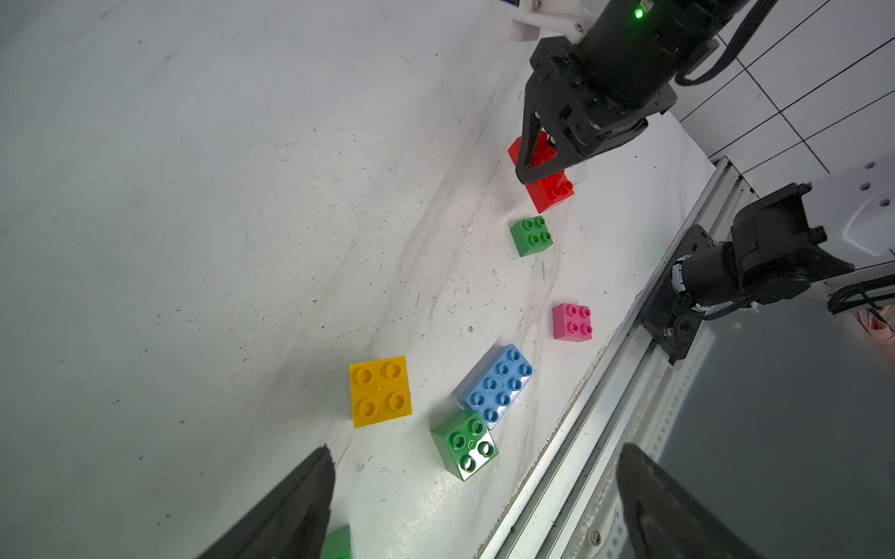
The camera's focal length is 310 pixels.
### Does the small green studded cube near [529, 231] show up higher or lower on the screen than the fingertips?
Higher

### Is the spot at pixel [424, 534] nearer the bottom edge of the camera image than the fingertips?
Yes

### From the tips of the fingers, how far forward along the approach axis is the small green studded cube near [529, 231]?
9.5 in

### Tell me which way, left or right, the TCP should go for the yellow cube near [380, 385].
Left

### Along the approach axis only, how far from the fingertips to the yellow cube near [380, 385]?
2.7 in

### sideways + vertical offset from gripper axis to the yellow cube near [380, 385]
1.8 in left / 1.5 in down

